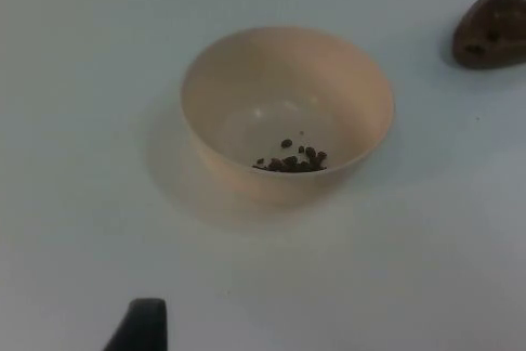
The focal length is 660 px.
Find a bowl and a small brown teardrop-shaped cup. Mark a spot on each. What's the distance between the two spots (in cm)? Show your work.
Bowl: at (267, 86), depth ~ 52.1 cm
Small brown teardrop-shaped cup: at (490, 31), depth ~ 56.3 cm
Offset across the image ~ 19.8 cm
Depth offset = 56.3 - 52.1 = 4.2 cm
Total distance = sqrt(offset across the image**2 + depth offset**2) = sqrt(19.8**2 + 4.2**2) = 20.2 cm
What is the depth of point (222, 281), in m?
0.44
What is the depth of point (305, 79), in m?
0.51
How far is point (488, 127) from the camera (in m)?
0.52
